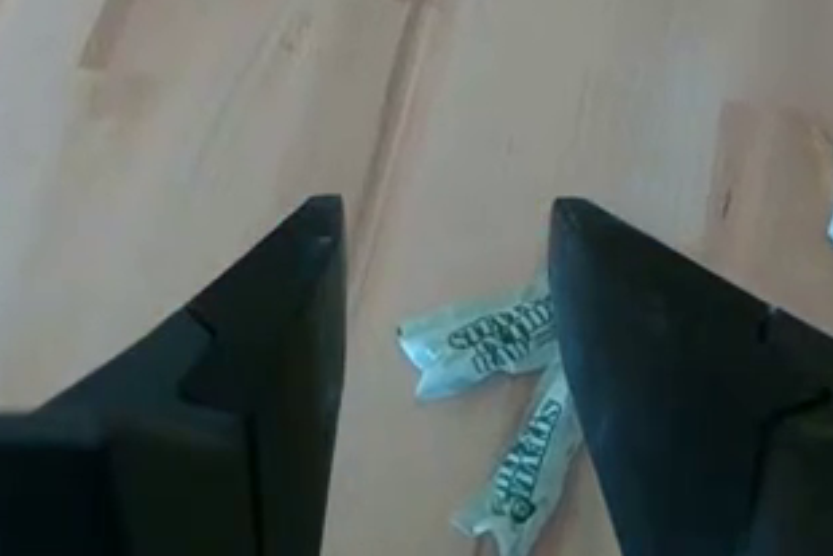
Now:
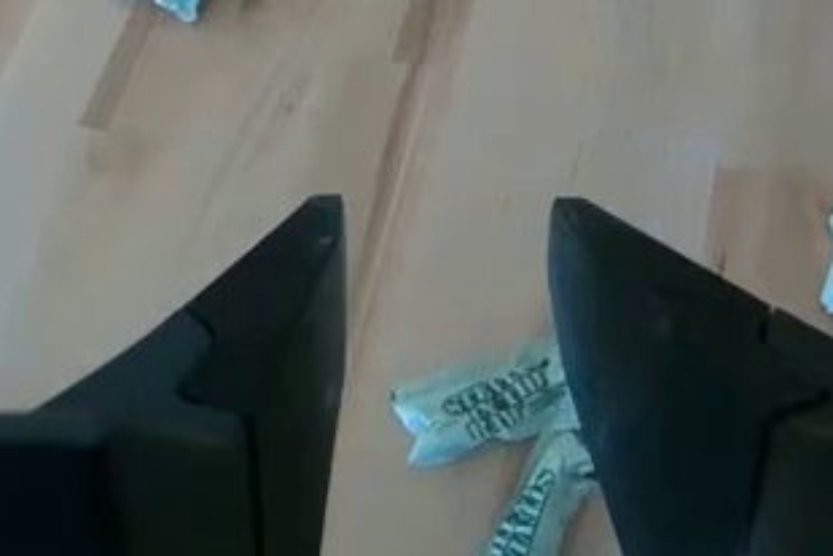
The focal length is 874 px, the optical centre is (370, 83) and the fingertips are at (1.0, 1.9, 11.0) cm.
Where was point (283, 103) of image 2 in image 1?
[284, 43]
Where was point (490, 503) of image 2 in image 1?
[497, 434]
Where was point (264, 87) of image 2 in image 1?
[264, 26]
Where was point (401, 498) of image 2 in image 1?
[408, 431]
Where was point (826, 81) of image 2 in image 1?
out of view
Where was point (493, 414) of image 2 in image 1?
[499, 348]
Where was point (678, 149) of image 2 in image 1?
[685, 84]
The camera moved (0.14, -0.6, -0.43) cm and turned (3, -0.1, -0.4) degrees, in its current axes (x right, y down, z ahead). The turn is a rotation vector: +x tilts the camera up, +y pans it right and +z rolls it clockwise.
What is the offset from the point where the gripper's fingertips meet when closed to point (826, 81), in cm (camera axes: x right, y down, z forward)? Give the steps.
In image 1: out of view, so can't triangulate
Depth ≈ 27.1 cm
Right of the camera ≈ 14.3 cm
Down from the camera ≈ 0.0 cm
From the fingertips = (right, down, depth) − fingertips = (14.3, 0.0, 27.1) − (1.0, 1.9, 11.0) = (13.3, -1.9, 16.1) cm
Between the fingers? no
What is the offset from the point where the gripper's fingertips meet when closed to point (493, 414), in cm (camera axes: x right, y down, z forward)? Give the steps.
In image 1: (499, 348)
Lens distortion: small, but the parallax is too slight for a reliable depth
Depth ≈ 23.9 cm
Right of the camera = (x − centre x) × depth / focal length = (493 − 370) × 23.9 / 874 = 3.4 cm
Down from the camera = (y − centre y) × depth / focal length = (414 − 83) × 23.9 / 874 = 9.1 cm
From the fingertips = (right, down, depth) − fingertips = (3.4, 9.1, 23.9) − (1.0, 1.9, 11.0) = (2.4, 7.2, 12.9) cm
Between the fingers? no
